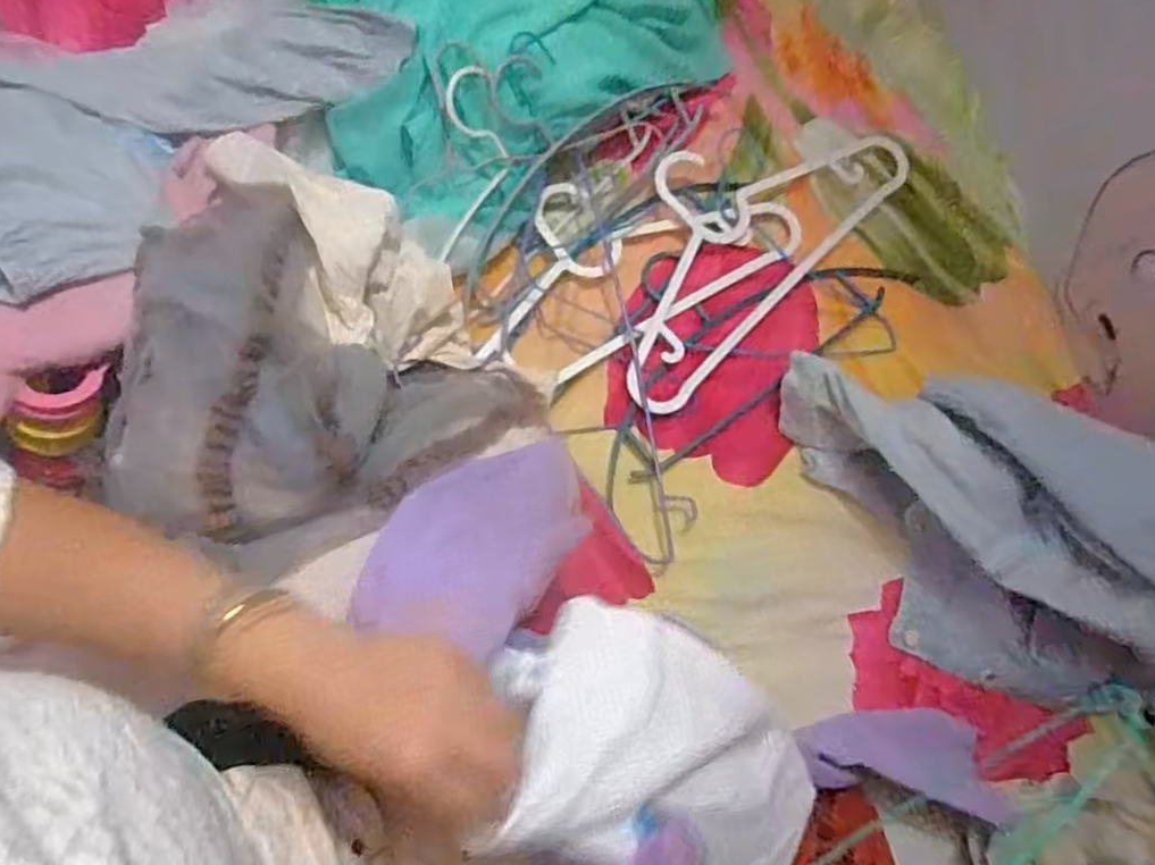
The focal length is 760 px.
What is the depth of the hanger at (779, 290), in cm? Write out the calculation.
Edges: (891, 138), (632, 402)
Real size: about 36.1 cm
Size in pixels = sqrt((891 - 632)^2 + (402 - 138)^2) = 370 px
Distance from the camera = focal length * real size / size in pixels = 760 * 36.1 / 370 = 74.2 cm
